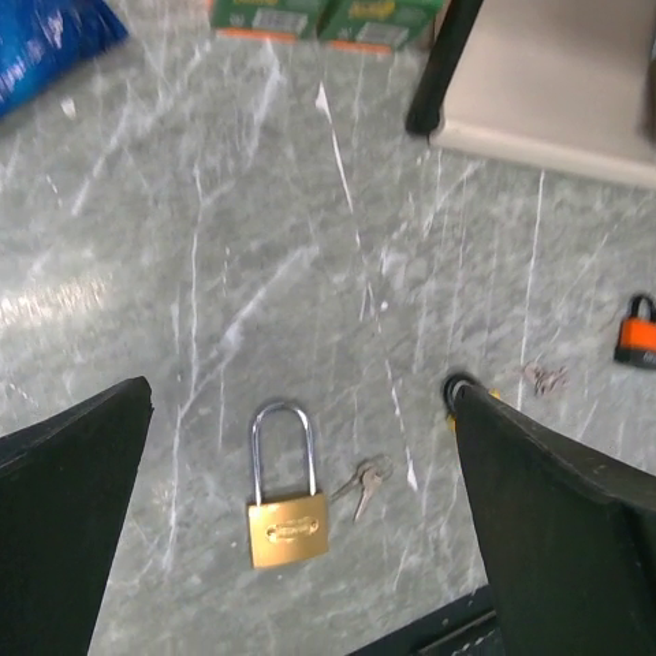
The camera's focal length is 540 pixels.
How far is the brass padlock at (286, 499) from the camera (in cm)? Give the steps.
Physical span ≈ 11.6 cm
Endpoints: (279, 401), (291, 561)
Apparent span = √((291 - 279)² + (561 - 401)²) = 160 px
Distance = focal length · physical span / apparent span = 540 · 11.6 / 160 = 39.1 cm
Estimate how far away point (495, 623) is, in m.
0.461
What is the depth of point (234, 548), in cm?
38.0
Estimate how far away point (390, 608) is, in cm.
42.4
